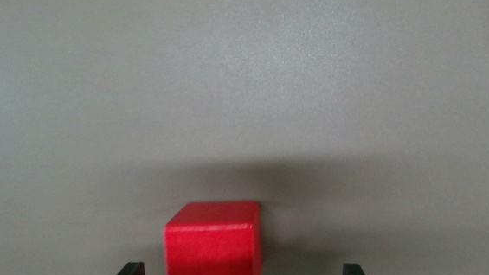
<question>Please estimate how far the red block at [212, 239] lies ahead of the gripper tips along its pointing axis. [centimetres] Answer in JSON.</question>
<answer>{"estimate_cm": 1.8}</answer>
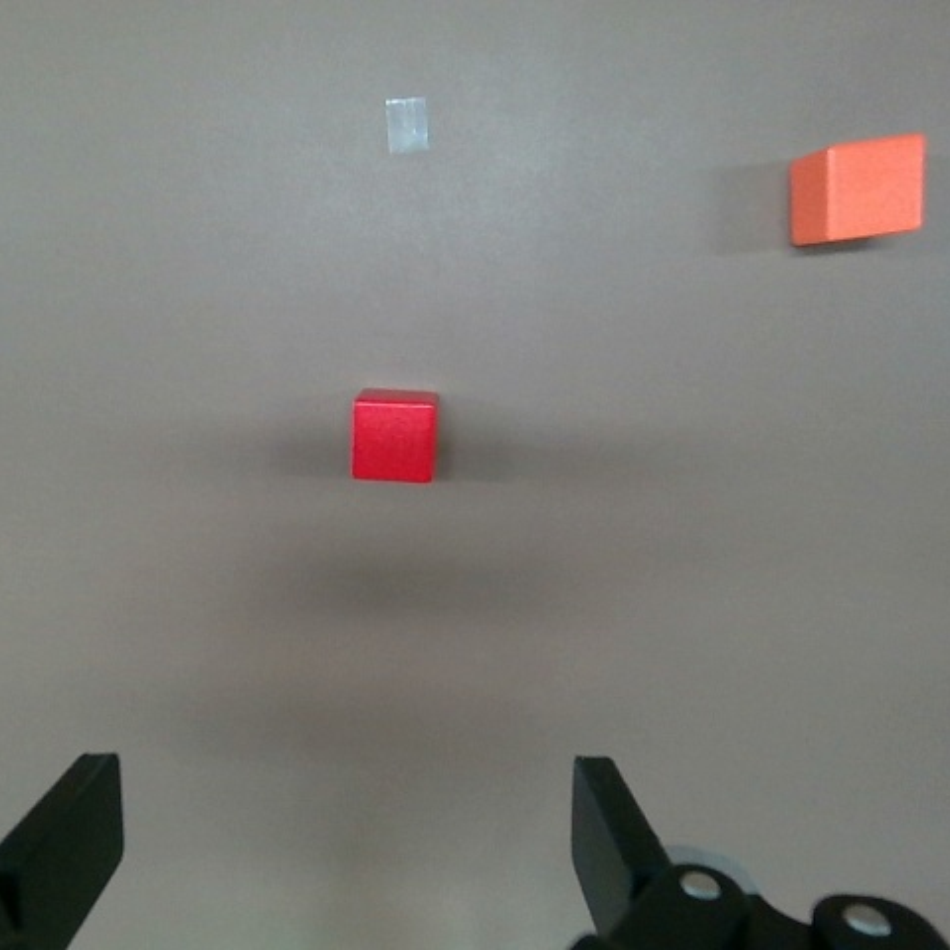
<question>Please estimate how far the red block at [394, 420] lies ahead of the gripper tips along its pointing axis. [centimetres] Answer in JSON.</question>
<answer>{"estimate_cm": 29.8}</answer>
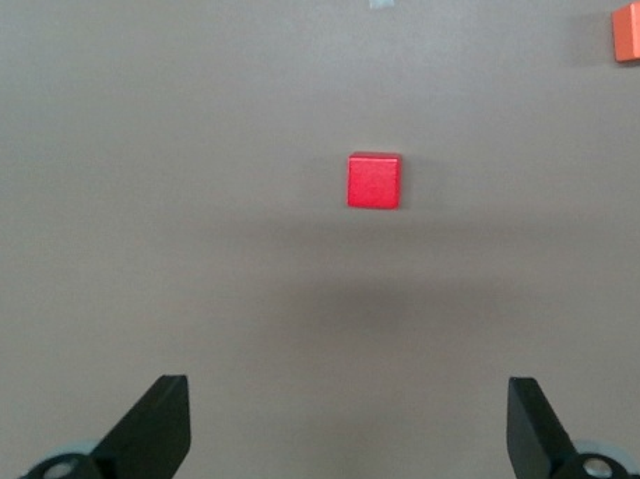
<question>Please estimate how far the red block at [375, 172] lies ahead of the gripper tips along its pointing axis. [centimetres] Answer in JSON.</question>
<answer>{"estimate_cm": 35.8}</answer>
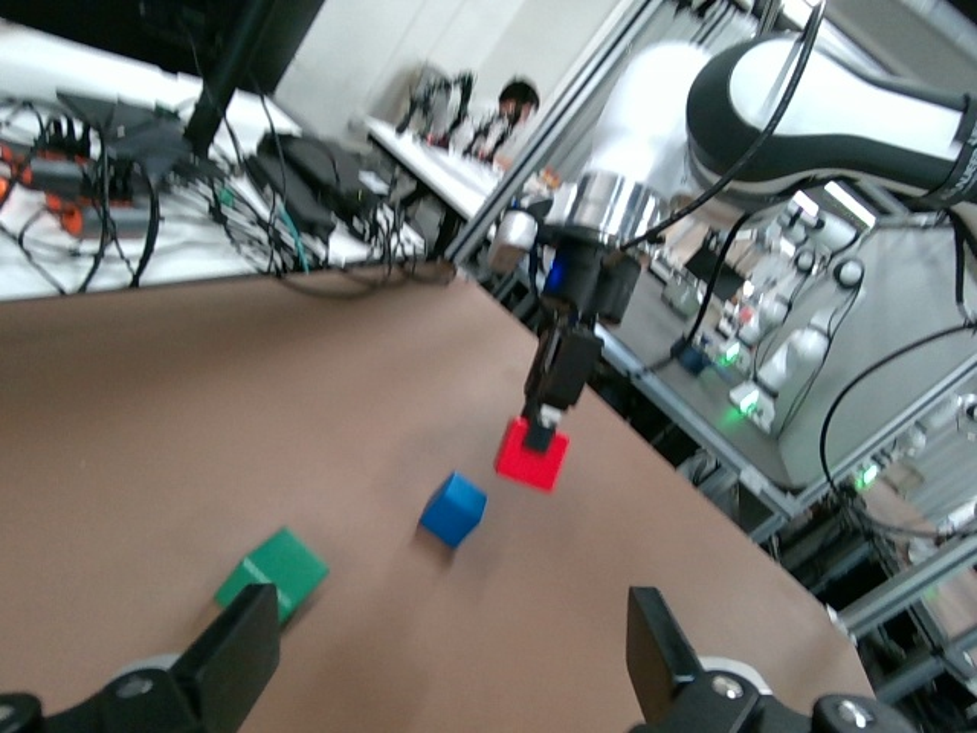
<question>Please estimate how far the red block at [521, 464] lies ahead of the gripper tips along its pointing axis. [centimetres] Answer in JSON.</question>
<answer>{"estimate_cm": 37.5}</answer>
